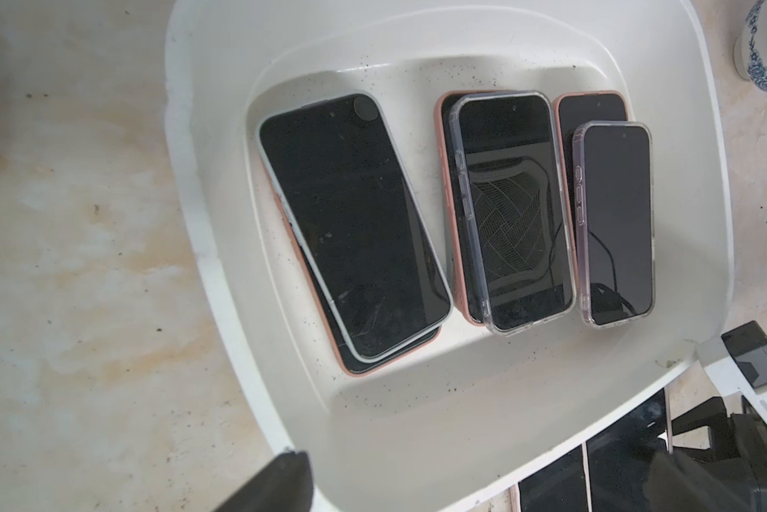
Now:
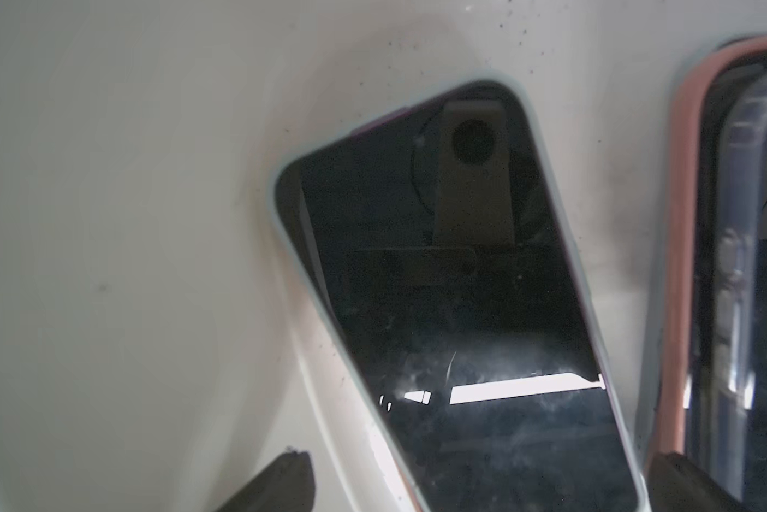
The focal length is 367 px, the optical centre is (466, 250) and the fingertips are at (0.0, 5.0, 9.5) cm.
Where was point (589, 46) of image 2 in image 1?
[402, 92]
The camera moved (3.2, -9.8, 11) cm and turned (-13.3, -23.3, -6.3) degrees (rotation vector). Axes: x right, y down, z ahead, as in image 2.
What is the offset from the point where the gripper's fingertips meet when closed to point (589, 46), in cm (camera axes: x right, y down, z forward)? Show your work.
Match in image 1: (402, 92)
Lens distortion: small, but non-square pixels can throw off triangulation
Depth by eye ≈ 10.3 cm
Right of the camera ≈ 3.5 cm
Down from the camera ≈ -5.4 cm
From the fingertips = (right, down, depth) - fingertips = (3.5, -5.4, 10.3) - (0.0, 5.0, 9.5) = (3.5, -10.4, 0.8) cm
Between the fingers? no
